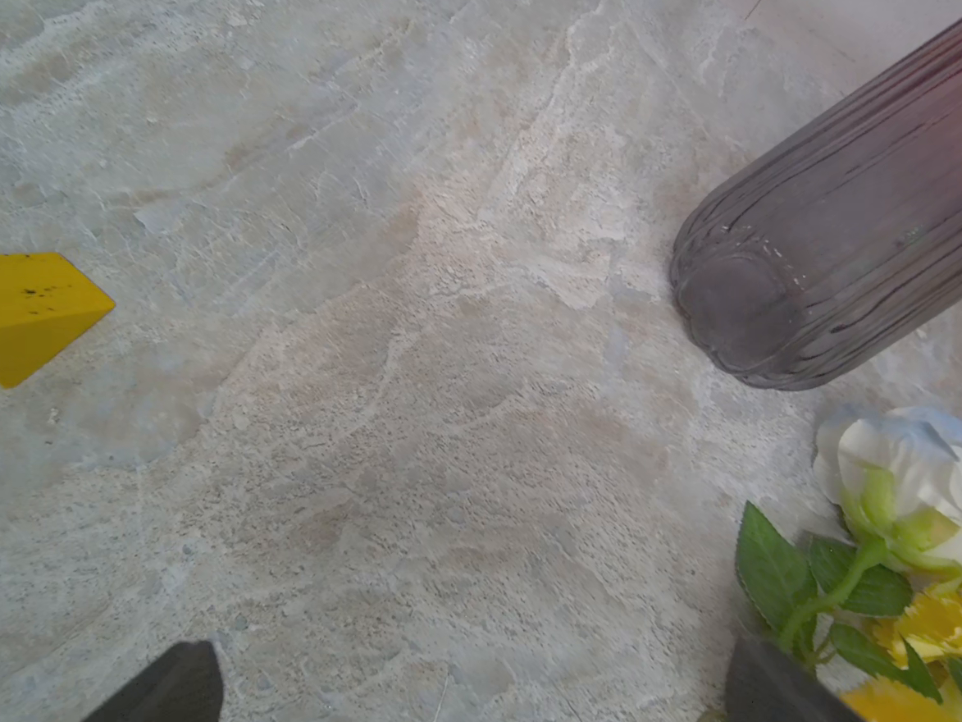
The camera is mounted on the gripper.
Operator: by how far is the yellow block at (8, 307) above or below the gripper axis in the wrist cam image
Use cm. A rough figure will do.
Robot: up by 2
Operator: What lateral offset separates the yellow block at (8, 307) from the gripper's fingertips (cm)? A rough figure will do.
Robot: left by 14
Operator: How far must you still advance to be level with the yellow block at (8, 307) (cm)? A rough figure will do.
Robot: 9
